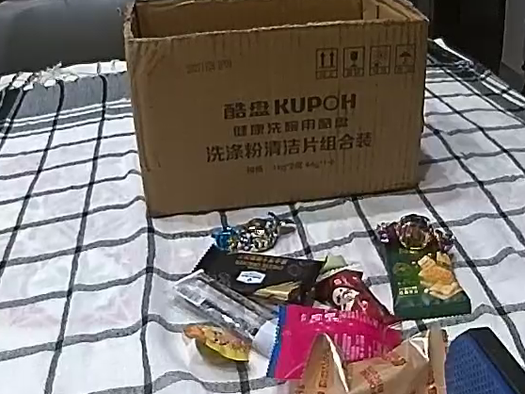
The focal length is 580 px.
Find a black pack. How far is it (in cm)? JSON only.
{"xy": [260, 270], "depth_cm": 37.6}
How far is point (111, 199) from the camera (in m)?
0.51
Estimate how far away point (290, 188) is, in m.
0.47
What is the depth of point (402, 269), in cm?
37.4
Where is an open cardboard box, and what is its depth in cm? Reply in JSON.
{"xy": [277, 101], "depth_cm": 43.1}
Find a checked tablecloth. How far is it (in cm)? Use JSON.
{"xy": [63, 243], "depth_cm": 45.2}
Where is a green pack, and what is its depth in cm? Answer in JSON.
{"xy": [424, 280], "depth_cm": 35.9}
